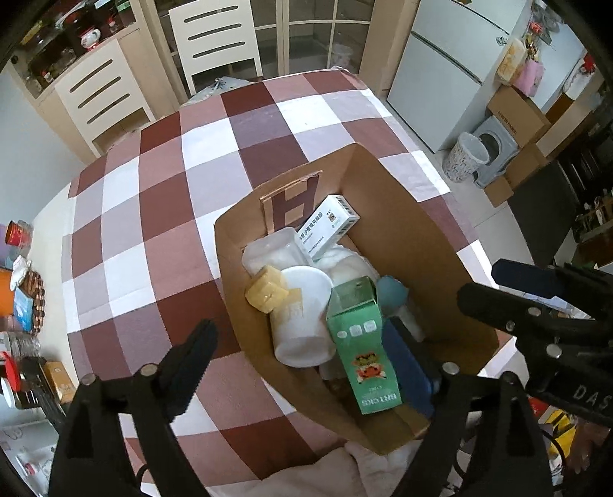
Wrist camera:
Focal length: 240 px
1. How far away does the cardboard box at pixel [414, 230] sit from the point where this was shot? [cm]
Approx. 20.7 cm
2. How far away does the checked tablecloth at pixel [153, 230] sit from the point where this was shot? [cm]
Approx. 34.6 cm
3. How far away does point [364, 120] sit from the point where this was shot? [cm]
Approx. 44.0 cm
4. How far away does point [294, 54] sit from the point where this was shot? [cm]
Approx. 158.1 cm
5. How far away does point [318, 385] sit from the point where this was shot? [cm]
Approx. 24.9 cm
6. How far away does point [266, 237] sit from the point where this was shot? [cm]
Approx. 25.3 cm
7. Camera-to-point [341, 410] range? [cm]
Approx. 21.5 cm
